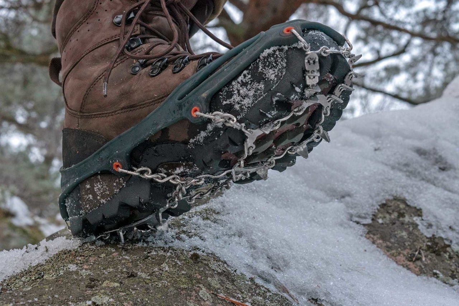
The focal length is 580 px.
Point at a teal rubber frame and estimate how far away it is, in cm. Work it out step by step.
Position in the image: (183, 104)
Opposite edges: (58, 199), (313, 22)
Size in the image = √((313 - 58)² + (199 - 22)²) = 310 px
True size ≈ 27.5 cm
Depth = focal length · true size / size in the image = 580 · 27.5 / 310 = 51.5 cm
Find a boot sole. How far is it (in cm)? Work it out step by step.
Position in the image: (222, 145)
Opposite edges: (75, 235), (349, 67)
Size in the image = √((349 - 75)² + (235 - 67)²) = 321 px
True size ≈ 29.5 cm
Depth = focal length · true size / size in the image = 580 · 29.5 / 321 = 53.3 cm
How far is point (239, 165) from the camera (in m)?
0.539
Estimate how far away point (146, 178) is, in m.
0.541
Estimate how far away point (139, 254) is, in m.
0.573
